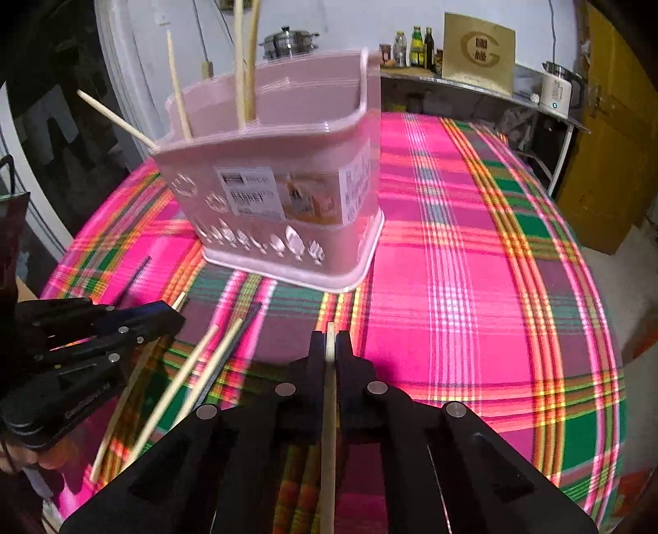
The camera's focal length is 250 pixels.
[request] Tell me which of the spot at pixel [425, 388] and the spot at pixel [198, 276] sits nearer to the lens.
[reply] the spot at pixel [425, 388]
[request] Tell me which of the spot at pixel [347, 486] and the spot at pixel [420, 97] sits nearer to the lens.
[reply] the spot at pixel [347, 486]
[request] Tell me which of the spot at pixel [280, 155] and the spot at pixel [333, 298] sits nearer to the lens.
[reply] the spot at pixel [280, 155]
[request] Report the point-to-point distance between the spot at pixel [333, 298] and the spot at pixel [420, 97]. I need it in centimeters.
[reply] 133.2 centimeters
[request] how far away is the spot at pixel [114, 330] from the camera in this shot
I need it in centimeters.
[reply] 10.9 centimeters
[request] Checking: how far is the spot at pixel [198, 276] from the spot at pixel [280, 155]? I need it in centimeters.
[reply] 13.9 centimeters
